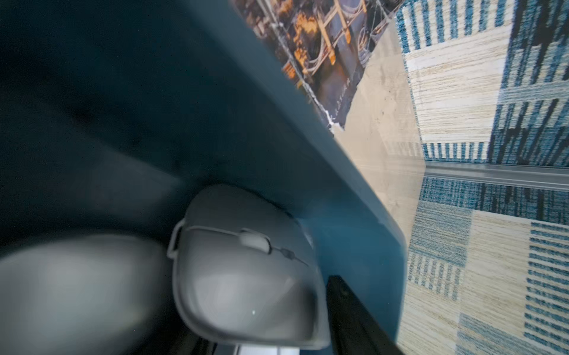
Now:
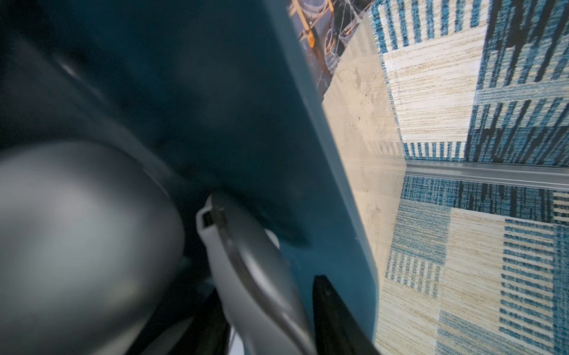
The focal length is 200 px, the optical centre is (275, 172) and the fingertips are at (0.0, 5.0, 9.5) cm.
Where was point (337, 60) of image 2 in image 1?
[369, 55]
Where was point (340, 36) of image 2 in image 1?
[372, 34]
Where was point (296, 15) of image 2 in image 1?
[337, 15]
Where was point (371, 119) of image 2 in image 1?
[394, 116]
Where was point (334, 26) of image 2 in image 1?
[366, 25]
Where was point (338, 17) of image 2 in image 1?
[370, 17]
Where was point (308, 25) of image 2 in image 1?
[345, 23]
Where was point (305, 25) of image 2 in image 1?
[343, 23]
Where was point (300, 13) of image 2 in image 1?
[339, 13]
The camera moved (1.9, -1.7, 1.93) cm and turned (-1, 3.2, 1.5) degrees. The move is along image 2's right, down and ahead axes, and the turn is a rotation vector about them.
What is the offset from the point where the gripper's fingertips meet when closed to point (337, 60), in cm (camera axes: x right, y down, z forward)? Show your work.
Match in image 1: (369, 55)
Lens distortion: small
Corrected for the turn = (369, 55) rotated by (1, -3.2, -1.5) degrees = (354, 51)
Disparity in x = 354 - 337 = 17 px
Pixels from centre = 354 - 275 = 79 px
Depth = (focal length · move right - pixels from centre · move ahead) / disparity = (200 · 1.9 - 79 · 1.93) / 17 = (380 - 152.47) / 17 = 227.53 / 17 = 13.4 cm
Right of the camera ≈ 4.2 cm
Down from the camera ≈ -7.1 cm
Offset = (right, down, depth) - fingertips = (4.2, -7.1, 13.4) - (0.0, 5.0, 9.5) = (4.2, -12.1, 3.9) cm
Is that point where the fingertips would close? no
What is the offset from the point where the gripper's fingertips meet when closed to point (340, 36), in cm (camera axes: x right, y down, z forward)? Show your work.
Match in image 1: (372, 34)
Lens distortion: small
Corrected for the turn = (372, 34) rotated by (1, -3.2, -1.5) degrees = (356, 30)
Disparity in x = 356 - 340 = 16 px
Pixels from centre = 356 - 275 = 81 px
Depth = (focal length · move right - pixels from centre · move ahead) / disparity = (200 · 1.9 - 81 · 1.93) / 16 = (380 - 156.33) / 16 = 223.67 / 16 = 14.0 cm
Right of the camera ≈ 4.6 cm
Down from the camera ≈ -8.9 cm
Offset = (right, down, depth) - fingertips = (4.6, -8.9, 14.0) - (0.0, 5.0, 9.5) = (4.6, -13.9, 4.5) cm
Is that point where the fingertips would close? no
